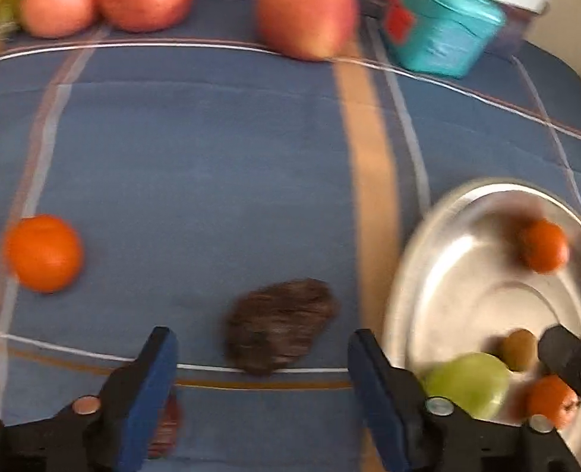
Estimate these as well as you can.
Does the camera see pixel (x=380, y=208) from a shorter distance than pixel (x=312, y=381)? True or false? False.
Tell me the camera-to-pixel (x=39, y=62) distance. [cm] 21.1 cm.
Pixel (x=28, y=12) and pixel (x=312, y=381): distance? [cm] 33.2 cm.
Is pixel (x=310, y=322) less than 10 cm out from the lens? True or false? False.
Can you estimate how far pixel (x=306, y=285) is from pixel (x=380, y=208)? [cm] 7.0 cm.
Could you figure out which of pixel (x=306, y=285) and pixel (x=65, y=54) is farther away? Pixel (x=65, y=54).
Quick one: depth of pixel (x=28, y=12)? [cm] 19.3 cm.
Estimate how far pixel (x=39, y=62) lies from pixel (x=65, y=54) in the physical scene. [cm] 2.3 cm.
